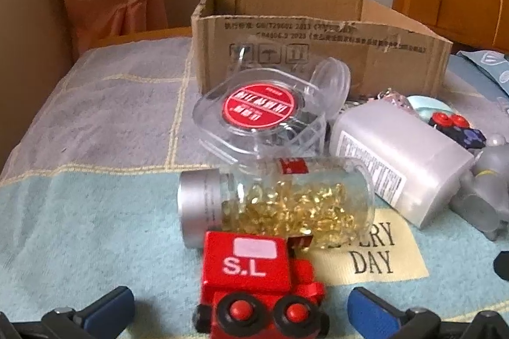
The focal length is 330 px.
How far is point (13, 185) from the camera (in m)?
0.204
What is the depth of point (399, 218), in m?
0.188
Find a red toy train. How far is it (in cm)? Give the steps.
Location: (261, 297)
Endpoints: (201, 292), (319, 305)
Size in the image = sqrt((319 - 201)^2 + (305 - 292)^2) = 119 px
Physical size ≈ 4.6 cm
Depth = focal length * physical size / size in the image = 330 * 4.6 / 119 = 12.8 cm
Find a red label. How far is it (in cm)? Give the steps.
Location: (258, 105)
Endpoints: (223, 105), (295, 105)
Size in the image = 295 - 223 = 72 px
Physical size ≈ 4.4 cm
Depth = focal length * physical size / size in the image = 330 * 4.4 / 72 = 20.2 cm
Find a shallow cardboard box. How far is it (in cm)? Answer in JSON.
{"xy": [388, 49], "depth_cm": 25.3}
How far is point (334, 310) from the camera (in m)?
0.147
